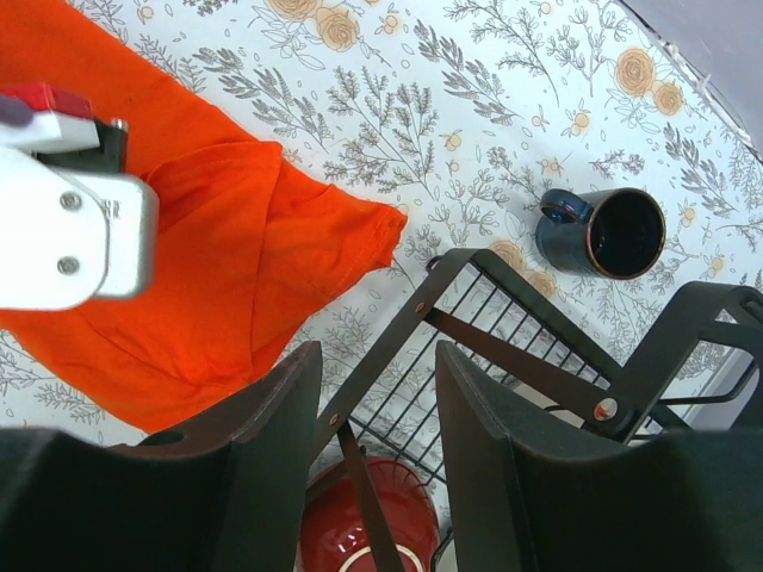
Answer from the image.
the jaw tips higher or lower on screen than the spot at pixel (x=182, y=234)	lower
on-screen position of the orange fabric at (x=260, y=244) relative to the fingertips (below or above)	above
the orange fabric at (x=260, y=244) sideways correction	left by 0.084m
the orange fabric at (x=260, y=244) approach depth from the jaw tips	0.153m
